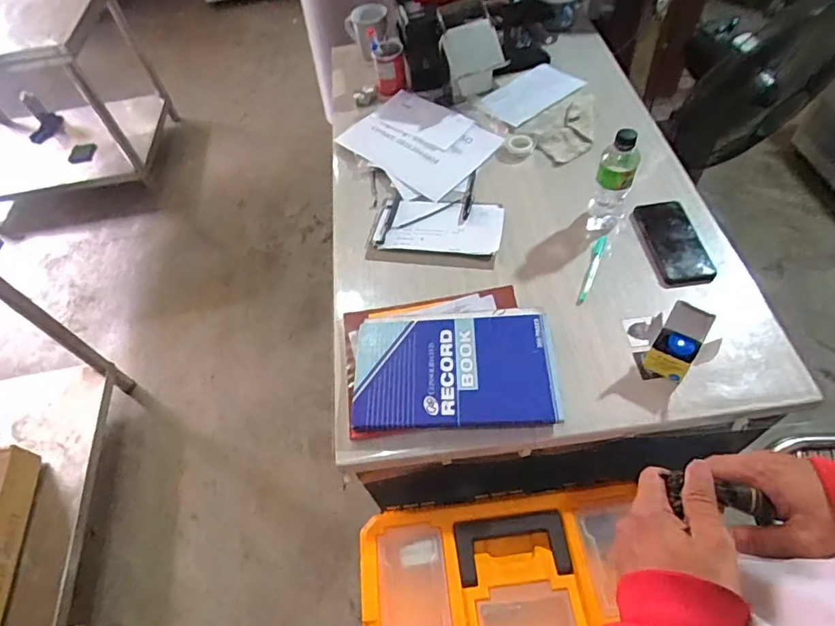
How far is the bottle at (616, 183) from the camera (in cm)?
81.4
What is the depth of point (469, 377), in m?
0.711
